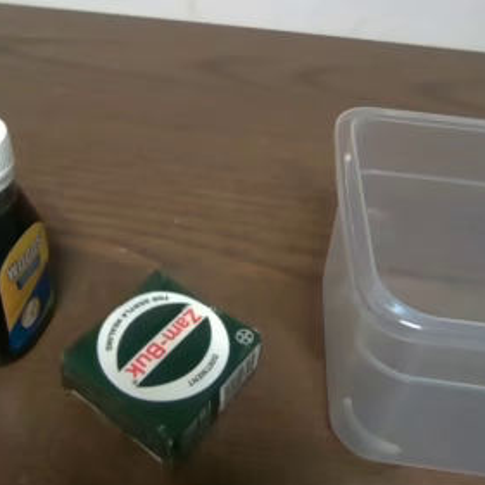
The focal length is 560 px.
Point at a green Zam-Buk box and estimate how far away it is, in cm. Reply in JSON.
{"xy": [157, 366], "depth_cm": 23.1}
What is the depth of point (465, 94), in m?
0.51
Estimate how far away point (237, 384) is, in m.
0.24
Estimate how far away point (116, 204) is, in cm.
34.9
